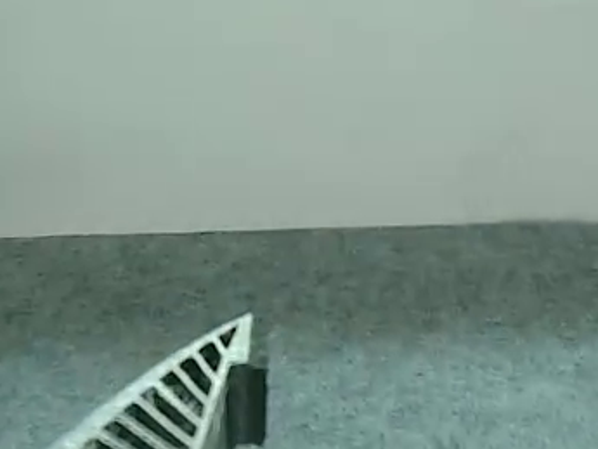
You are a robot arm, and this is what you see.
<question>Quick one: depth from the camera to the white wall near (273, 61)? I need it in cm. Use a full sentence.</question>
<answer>From the viewpoint of this photo, the white wall near (273, 61) is 46.5 centimetres away.</answer>
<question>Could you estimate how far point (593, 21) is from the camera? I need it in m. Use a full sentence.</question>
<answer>The range from the camera to point (593, 21) is 0.460 metres.</answer>
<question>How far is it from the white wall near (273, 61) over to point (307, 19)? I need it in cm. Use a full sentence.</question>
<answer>The Euclidean distance from the white wall near (273, 61) to point (307, 19) measures 3.4 centimetres.</answer>
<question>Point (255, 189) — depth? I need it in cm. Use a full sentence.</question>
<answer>Along the camera's viewing axis, point (255, 189) is 53.6 centimetres out.</answer>
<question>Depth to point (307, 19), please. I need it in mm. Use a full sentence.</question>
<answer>Seen from the camera, point (307, 19) lies at a depth of 447 millimetres.</answer>
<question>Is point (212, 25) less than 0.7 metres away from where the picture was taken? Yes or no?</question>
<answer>yes</answer>
